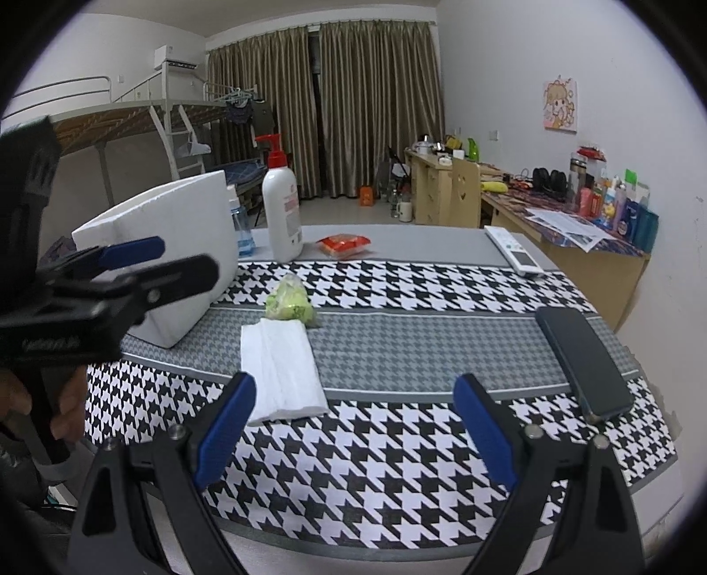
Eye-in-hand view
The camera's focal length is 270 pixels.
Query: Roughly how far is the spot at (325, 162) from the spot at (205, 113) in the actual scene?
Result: The distance is about 188.4 centimeters.
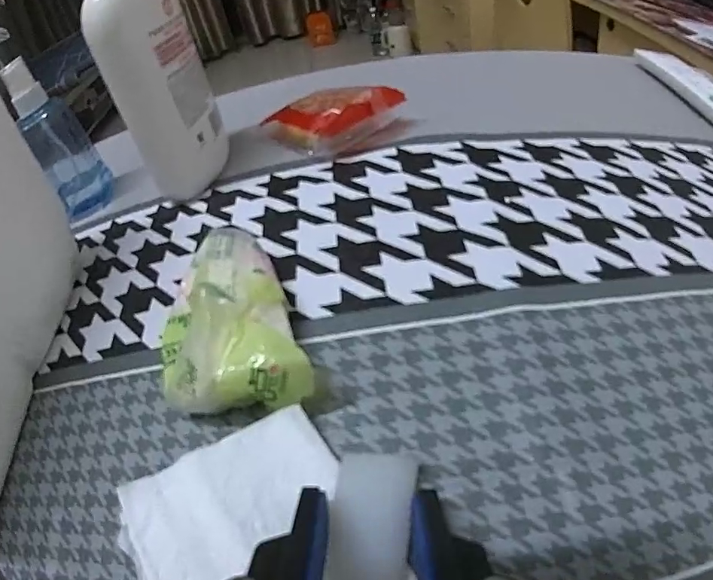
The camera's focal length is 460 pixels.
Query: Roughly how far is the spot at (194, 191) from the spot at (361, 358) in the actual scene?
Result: The distance is about 15.8 centimeters.
